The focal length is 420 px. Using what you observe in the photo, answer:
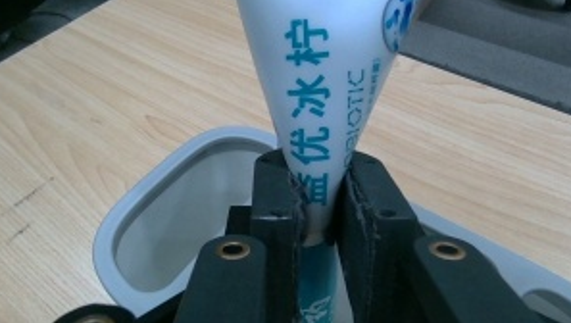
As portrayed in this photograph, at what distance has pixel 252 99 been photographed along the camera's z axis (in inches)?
13.19

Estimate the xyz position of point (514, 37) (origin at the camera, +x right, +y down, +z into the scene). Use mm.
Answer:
(767, -416, 1402)

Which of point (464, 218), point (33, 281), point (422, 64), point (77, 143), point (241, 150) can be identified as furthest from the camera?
point (422, 64)

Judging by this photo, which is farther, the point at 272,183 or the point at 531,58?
the point at 531,58

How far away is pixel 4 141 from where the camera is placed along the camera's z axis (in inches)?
11.97

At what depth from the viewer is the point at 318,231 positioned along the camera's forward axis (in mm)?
95

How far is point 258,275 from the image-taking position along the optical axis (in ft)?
0.212

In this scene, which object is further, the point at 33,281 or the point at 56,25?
the point at 56,25

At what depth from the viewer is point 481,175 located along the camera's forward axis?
28.9 cm

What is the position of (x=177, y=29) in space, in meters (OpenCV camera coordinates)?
(-0.103, -0.126, 0.397)

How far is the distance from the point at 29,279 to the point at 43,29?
141.7 cm

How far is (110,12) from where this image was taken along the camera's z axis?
1.367ft

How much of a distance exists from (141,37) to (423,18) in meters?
1.314

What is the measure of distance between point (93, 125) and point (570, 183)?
0.343 metres

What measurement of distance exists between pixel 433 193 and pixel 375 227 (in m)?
0.219

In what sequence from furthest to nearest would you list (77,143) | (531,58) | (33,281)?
(531,58), (77,143), (33,281)

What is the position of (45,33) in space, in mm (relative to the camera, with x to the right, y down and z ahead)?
(-805, -429, 1373)

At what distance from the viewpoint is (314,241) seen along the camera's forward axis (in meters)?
0.095

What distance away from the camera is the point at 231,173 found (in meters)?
0.170

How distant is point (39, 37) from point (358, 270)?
5.182ft

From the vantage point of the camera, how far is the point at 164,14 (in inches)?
16.26

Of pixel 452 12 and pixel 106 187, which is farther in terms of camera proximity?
pixel 452 12

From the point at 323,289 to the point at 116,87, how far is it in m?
0.301
